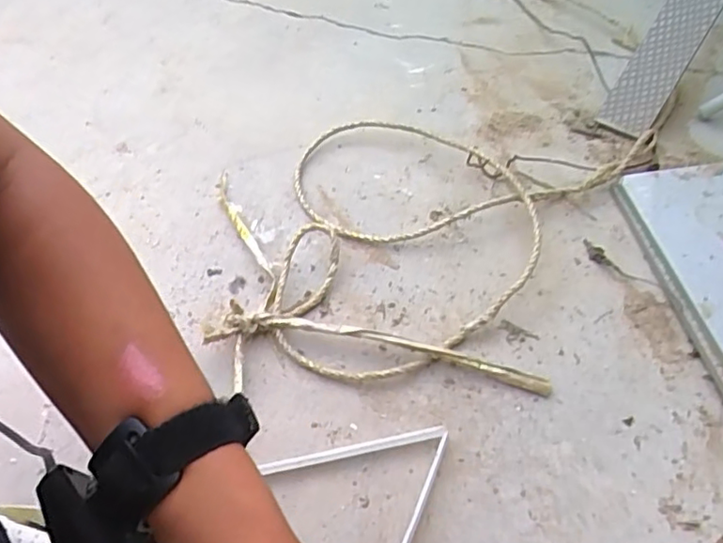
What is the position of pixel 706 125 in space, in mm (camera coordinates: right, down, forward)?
(377, -159, 660)

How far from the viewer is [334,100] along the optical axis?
0.714 m

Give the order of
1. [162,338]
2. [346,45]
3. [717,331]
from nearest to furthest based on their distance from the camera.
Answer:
[162,338] → [717,331] → [346,45]

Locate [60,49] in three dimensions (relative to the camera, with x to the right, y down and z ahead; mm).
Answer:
(-428, -316, 861)

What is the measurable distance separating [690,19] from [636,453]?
46.9cm

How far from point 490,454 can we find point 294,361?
0.172 metres

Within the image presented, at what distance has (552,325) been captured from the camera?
20.12 inches

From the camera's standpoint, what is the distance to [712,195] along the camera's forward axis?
0.564 metres

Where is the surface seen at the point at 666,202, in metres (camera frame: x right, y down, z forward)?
(0.285, -0.065, 0.566)

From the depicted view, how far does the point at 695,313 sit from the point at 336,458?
1.022 ft

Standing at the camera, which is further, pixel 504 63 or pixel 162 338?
pixel 504 63

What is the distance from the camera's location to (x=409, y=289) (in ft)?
1.779

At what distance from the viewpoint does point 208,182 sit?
0.635m

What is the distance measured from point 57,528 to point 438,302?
0.340 meters

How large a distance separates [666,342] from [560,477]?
152 millimetres

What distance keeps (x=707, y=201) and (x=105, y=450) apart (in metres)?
0.546

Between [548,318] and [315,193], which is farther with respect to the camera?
[315,193]

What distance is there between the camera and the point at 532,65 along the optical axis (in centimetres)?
75.7

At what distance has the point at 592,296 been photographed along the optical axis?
0.525 meters

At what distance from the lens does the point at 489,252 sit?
0.563 metres

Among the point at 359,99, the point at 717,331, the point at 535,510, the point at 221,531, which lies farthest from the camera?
the point at 359,99

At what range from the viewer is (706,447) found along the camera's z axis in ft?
1.461

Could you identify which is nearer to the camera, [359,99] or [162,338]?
[162,338]
